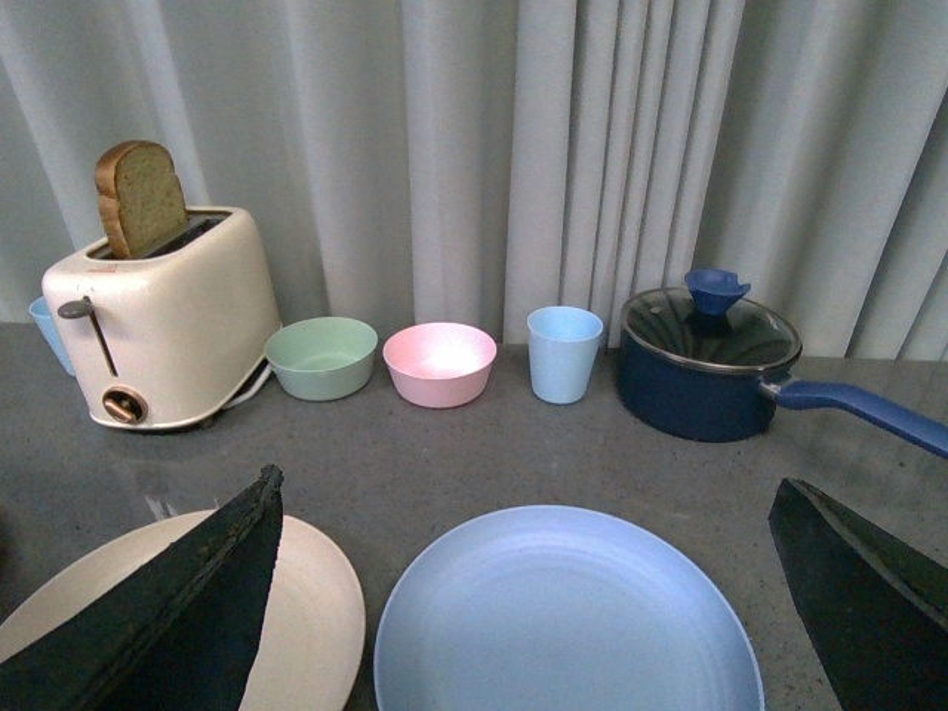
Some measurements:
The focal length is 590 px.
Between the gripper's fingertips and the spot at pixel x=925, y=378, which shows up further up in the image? the spot at pixel x=925, y=378
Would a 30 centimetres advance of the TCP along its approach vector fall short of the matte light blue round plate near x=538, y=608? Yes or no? no
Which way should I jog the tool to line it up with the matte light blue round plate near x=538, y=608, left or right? right
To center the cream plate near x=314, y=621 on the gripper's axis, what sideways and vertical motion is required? left 10.9 centimetres, then down 25.6 centimetres
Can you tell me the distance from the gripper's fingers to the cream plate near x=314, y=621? 32.1 centimetres
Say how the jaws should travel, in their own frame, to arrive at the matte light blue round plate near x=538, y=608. right 3.3 centimetres, then down 26.2 centimetres, then forward 17.7 centimetres
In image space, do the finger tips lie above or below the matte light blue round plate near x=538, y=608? above
